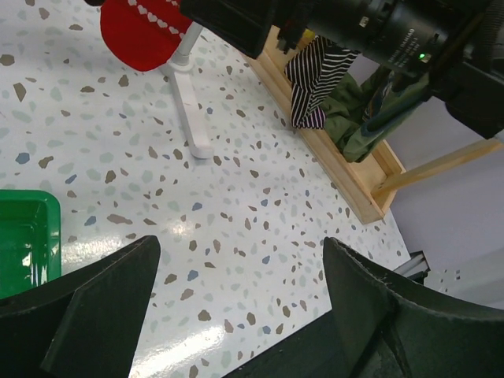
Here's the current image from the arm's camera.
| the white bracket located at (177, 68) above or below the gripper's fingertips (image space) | Above. |
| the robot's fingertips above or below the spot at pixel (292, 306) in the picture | Above. |
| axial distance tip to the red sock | 249 millimetres. |
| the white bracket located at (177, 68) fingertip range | 446 millimetres. |
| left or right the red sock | Left. |
